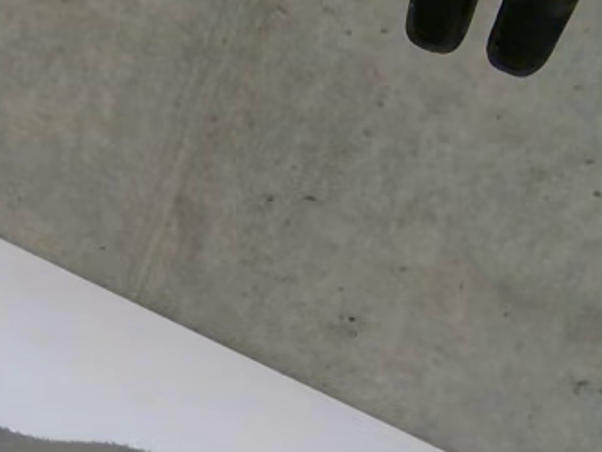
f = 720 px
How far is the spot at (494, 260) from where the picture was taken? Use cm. Approx. 63.8 centimeters.
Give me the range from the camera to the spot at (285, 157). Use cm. Approx. 66.8 centimeters.
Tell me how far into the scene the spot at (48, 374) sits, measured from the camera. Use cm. Approx. 54.5 centimeters.
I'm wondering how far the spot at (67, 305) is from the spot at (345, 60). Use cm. Approx. 34.0 centimeters.
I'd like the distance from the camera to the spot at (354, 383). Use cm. Approx. 67.9 centimeters.
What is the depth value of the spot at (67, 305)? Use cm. Approx. 65.3 centimeters.
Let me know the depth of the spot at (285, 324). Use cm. Approx. 68.7 centimeters.
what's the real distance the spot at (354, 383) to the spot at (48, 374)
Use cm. Approx. 28.3 centimeters.
